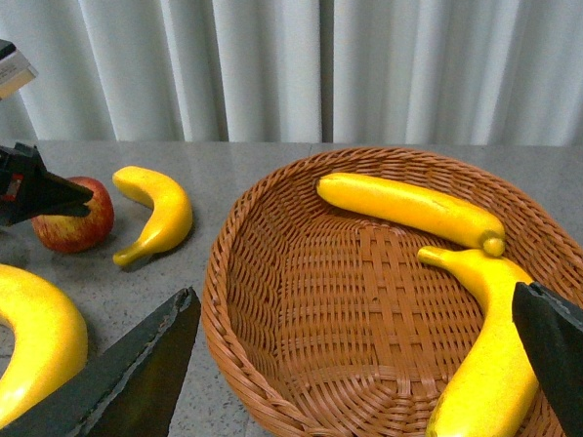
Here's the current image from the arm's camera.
How far do you have to raise or lower the gripper, in its own frame, to point straight at the curved banana at <483, 377>? (Unit: millimeters) Leave out the unit. Positive means down.
=> +113
How far past the fingertips, in the pointing direction, is the straight banana at <406, 207>? (Unit: millimeters) Leave out the unit.
=> 244
What's the lateral misalignment of the straight banana at <406, 207> relative to the jaws? (Unit: millimeters) Leave out the unit. Use signs: + is left.
=> -80
